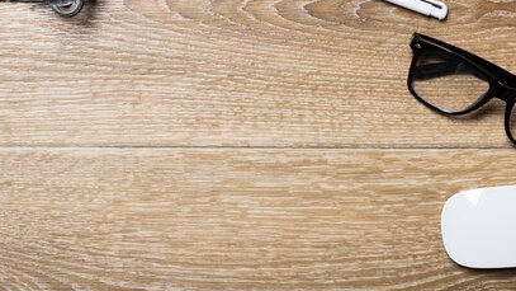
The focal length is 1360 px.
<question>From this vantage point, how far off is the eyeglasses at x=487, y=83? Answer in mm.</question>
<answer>986 mm.</answer>
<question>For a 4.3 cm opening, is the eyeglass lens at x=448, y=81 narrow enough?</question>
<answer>No.</answer>
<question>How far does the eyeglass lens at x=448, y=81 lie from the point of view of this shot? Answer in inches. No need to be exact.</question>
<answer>39 in.</answer>
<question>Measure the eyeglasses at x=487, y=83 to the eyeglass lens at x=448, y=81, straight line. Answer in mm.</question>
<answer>28 mm.</answer>
